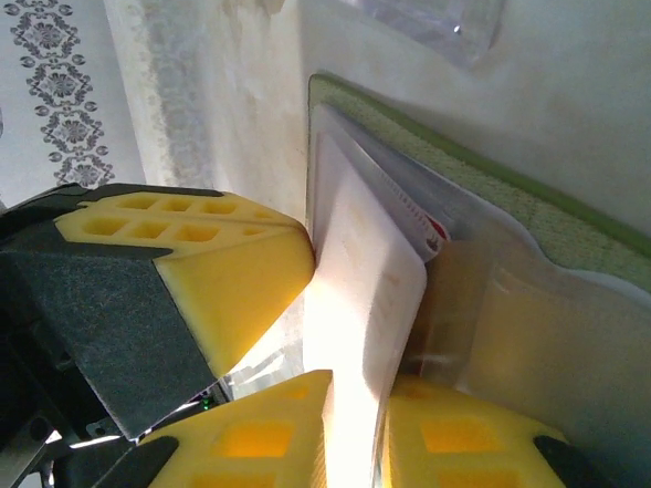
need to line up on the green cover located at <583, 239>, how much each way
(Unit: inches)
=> right by 1.2 and up by 1.7
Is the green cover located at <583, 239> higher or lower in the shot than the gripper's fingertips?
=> higher
